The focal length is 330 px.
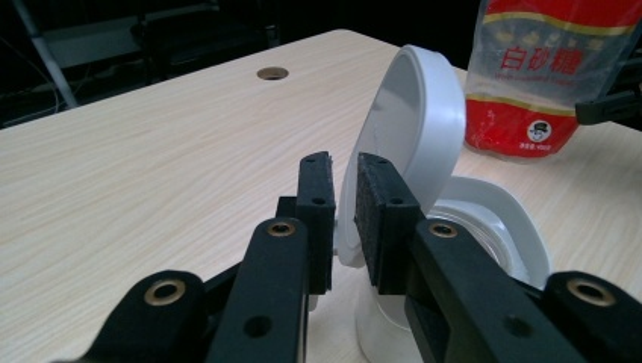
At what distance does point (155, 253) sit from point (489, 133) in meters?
0.346

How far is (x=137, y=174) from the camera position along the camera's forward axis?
1.081 feet

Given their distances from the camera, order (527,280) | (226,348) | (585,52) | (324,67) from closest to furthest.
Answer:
1. (226,348)
2. (527,280)
3. (585,52)
4. (324,67)

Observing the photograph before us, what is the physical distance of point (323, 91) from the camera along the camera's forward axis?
1.542 ft

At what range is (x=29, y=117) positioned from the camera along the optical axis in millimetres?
1459

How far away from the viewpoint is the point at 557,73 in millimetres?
297

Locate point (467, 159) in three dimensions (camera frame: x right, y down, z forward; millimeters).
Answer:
(161, -25, 362)

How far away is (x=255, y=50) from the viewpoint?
1237 millimetres

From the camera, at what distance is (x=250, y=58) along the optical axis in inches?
21.66

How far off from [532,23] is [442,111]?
262 millimetres

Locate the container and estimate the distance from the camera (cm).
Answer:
(483, 220), 17.9 cm

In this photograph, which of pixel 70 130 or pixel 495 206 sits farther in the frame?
pixel 70 130

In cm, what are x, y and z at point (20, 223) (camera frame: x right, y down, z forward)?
(-25.8, 3.5, 28.0)

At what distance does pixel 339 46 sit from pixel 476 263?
0.601 metres

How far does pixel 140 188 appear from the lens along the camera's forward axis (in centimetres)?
31.5

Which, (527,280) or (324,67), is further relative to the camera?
(324,67)

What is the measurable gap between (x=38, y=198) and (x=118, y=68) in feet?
6.089

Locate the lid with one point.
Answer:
[417, 114]

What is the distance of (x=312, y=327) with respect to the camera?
0.222m
